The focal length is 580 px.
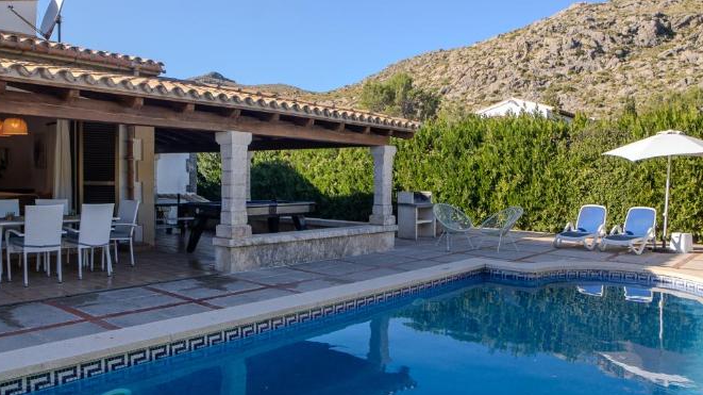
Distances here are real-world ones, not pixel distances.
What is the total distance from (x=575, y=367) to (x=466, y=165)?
9.67m

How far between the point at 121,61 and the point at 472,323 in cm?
808

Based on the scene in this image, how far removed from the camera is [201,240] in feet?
40.4

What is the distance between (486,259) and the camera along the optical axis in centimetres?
1045

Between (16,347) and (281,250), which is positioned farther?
(281,250)

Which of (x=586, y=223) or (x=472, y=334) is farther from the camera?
(x=586, y=223)

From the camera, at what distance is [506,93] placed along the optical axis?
51068 millimetres

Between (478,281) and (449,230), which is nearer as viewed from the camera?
(478,281)

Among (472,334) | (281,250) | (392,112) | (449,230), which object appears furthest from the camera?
(392,112)

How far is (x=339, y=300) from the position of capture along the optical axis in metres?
7.26

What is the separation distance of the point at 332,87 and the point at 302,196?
4394cm

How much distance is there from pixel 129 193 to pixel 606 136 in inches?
408

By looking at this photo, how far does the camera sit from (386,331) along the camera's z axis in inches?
276

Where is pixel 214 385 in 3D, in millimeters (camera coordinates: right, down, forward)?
(-1223, 1679, 5172)

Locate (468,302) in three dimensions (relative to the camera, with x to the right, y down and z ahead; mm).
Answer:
(1680, 1512, 8371)

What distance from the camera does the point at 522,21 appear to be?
60.8m

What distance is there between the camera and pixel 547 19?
59.5 meters

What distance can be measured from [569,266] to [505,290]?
148 centimetres

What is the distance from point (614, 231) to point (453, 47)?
5391 centimetres

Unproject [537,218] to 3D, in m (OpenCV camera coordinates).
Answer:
(4.58, 0.53, 14.39)

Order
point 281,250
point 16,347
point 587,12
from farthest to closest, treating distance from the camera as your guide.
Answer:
point 587,12, point 281,250, point 16,347

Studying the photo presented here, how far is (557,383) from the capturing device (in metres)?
5.33

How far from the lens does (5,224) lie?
719 centimetres
